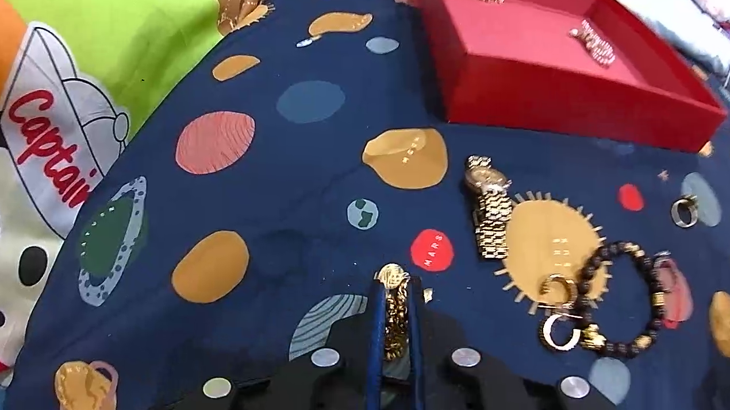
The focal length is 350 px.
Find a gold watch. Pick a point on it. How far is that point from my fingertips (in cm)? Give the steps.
Where the fingertips would meet: pixel (394, 289), depth ≈ 13.1 cm
Gold watch: pixel (490, 207), depth ≈ 15.8 cm
Forward = object depth − fingertip depth = 15.8 − 13.1 = 2.7 cm
Right of the fingertips ≈ 4.4 cm
Down from the fingertips ≈ -3.0 cm
Total distance = √(forward² + right² + down²) = √(2.7² + 4.4² + (-3.0)²) = 6.0 cm
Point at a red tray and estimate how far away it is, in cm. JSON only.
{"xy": [568, 100], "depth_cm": 18.4}
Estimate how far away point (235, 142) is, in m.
0.178
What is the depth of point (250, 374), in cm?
11.2
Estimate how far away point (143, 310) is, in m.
0.117
